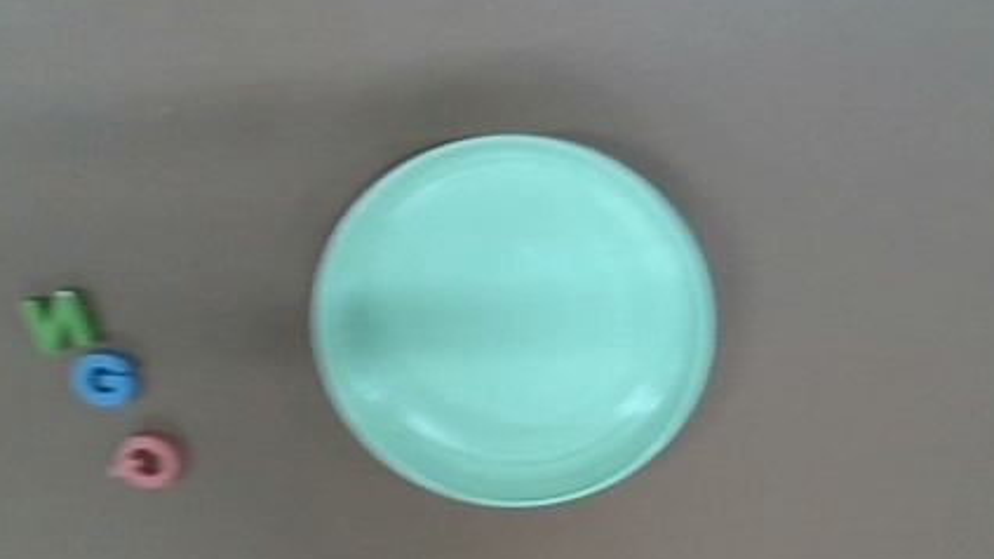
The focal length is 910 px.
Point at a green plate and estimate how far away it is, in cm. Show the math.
Pixel: (515, 315)
Edge pixels: (311, 321), (713, 321)
Size in pixels = 713 - 311 = 402 px
Real size ≈ 20.0 cm
Distance from the camera = focal length × real size / size in pixels = 910 × 20.0 / 402 = 45.3 cm
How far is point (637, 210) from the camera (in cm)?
44.9
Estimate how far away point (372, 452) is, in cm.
50.9
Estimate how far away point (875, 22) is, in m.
0.427
